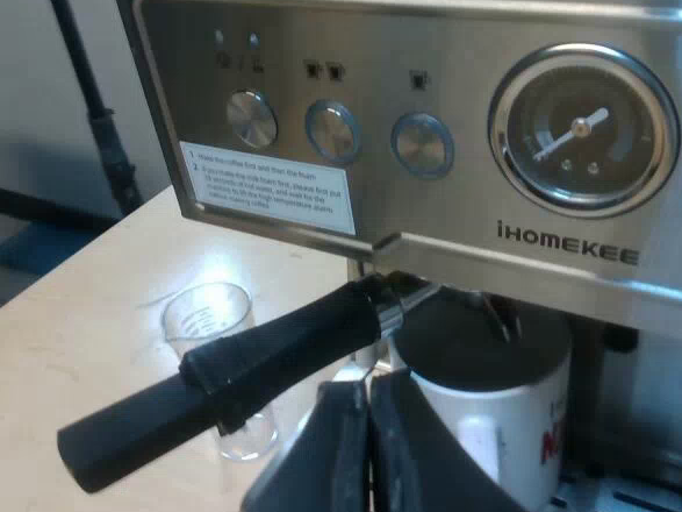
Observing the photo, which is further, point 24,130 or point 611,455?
point 24,130

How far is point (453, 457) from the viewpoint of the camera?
0.282 ft

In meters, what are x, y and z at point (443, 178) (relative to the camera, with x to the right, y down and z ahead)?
(0.030, -0.023, 0.208)

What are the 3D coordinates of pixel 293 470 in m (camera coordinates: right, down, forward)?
(-0.006, 0.026, 0.086)

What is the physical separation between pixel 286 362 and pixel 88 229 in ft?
6.33

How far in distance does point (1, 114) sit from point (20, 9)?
386 mm

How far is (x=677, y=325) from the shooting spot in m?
0.19

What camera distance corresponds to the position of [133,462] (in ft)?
0.79

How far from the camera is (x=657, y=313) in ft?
0.64

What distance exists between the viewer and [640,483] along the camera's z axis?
0.35 m

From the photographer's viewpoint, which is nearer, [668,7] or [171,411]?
[668,7]

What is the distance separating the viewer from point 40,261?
195.5 centimetres

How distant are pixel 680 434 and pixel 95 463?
0.903ft

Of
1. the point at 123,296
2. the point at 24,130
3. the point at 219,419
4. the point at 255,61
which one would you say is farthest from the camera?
the point at 24,130

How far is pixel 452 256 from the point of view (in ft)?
0.73

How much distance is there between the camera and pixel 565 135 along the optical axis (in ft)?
0.61

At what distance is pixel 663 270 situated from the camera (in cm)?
18.8

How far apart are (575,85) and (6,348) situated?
21.44 inches

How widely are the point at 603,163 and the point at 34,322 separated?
54.9 cm

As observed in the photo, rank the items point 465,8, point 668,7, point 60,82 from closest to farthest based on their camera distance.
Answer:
1. point 668,7
2. point 465,8
3. point 60,82

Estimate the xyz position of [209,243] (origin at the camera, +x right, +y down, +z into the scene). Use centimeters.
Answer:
(-12.5, -1.2, 68.4)

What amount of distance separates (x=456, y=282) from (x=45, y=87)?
176.6 centimetres

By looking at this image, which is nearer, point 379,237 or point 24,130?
point 379,237
